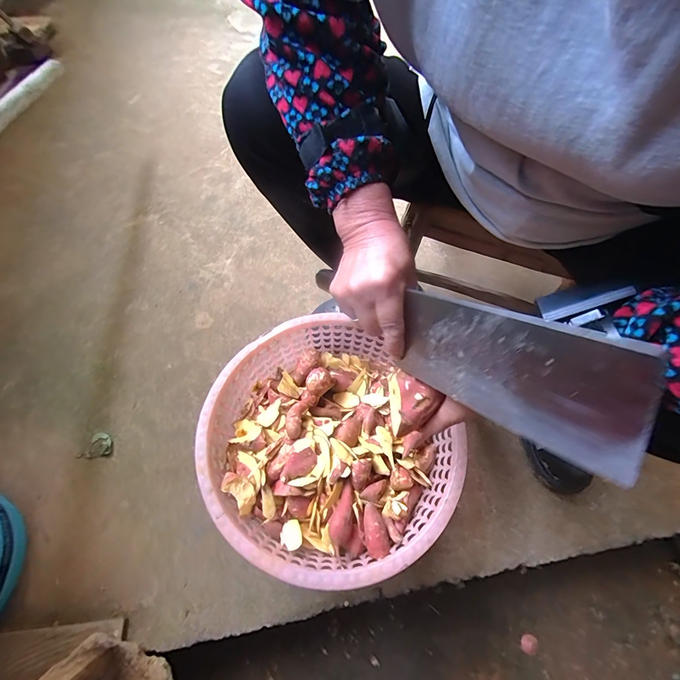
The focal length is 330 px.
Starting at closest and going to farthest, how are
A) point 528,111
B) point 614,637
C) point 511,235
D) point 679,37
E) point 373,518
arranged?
point 679,37 < point 528,111 < point 511,235 < point 373,518 < point 614,637

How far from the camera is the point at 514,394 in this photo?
20.4 centimetres

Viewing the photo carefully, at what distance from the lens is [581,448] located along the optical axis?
0.178m

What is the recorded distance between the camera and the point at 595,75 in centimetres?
17.1

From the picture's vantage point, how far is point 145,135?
40.56 inches

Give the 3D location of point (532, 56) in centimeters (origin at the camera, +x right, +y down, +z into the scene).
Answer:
(10.4, -15.4, 17.9)

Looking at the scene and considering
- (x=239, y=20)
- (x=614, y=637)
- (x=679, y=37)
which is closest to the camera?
(x=679, y=37)

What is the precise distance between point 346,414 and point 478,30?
493mm

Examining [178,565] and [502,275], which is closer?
[178,565]

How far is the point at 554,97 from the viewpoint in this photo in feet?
0.612

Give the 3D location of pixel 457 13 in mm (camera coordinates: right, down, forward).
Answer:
(66, -184, 186)

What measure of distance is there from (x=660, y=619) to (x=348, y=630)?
0.547 m

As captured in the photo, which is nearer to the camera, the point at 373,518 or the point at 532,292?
the point at 373,518

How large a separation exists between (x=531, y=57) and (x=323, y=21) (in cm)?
14.6

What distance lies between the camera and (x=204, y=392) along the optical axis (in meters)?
0.631

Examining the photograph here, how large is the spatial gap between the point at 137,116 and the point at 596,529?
1569 mm

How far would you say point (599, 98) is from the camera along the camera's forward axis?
175 mm

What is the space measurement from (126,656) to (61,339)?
54.8 centimetres

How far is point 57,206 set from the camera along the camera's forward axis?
2.909 feet

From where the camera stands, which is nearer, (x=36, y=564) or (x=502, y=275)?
(x=36, y=564)

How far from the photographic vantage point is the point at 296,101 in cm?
26.6

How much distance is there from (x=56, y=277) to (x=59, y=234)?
15.2 centimetres

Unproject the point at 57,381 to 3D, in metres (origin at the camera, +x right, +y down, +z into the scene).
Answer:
(-0.540, 0.079, 0.631)
